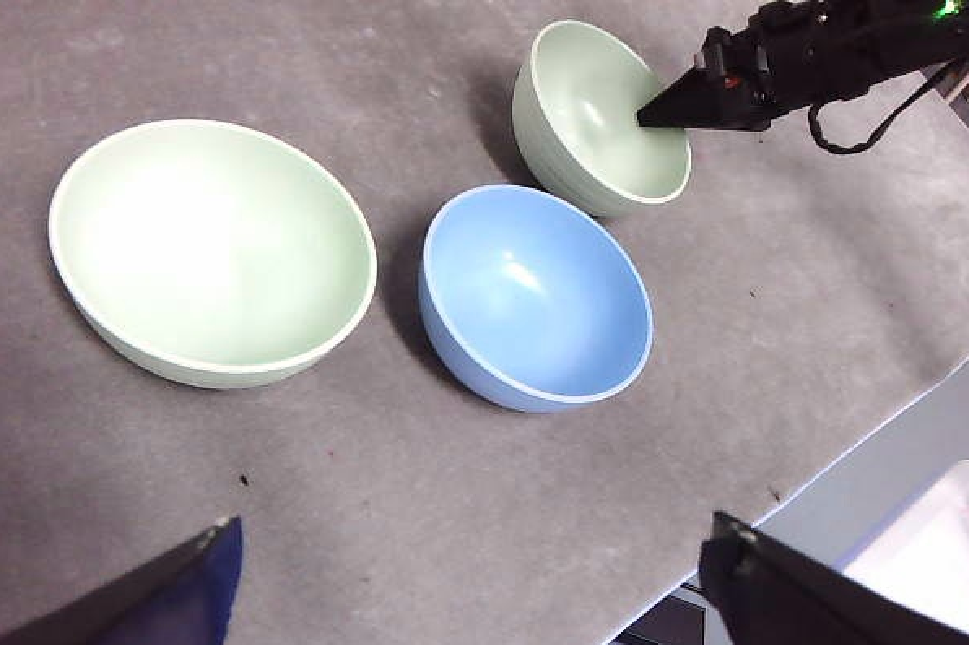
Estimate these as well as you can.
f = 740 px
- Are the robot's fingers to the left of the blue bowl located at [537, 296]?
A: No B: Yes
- B
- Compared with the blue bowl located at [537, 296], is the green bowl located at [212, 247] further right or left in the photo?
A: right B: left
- B
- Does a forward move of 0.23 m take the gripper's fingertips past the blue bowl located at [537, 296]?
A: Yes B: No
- B
